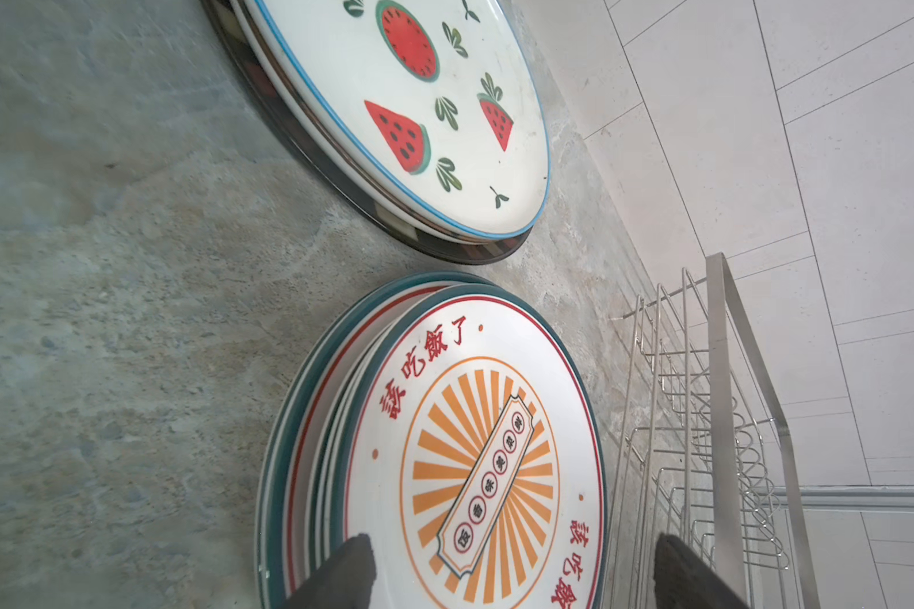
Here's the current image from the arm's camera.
Input: In the wrist camera's image, what's the vertical gap between the plate at pixel column 395, row 47 and the gripper's pointing direction in inches?
Output: Should be 4.8 inches up.
Input: Tell me whether the plate at pixel column 395, row 47 is left or right of the end effector.
Output: Left, that's it.
Input: If the gripper moves 5 inches in the direction it points, is it still short of the plate at pixel column 395, row 47, or not?
Output: yes
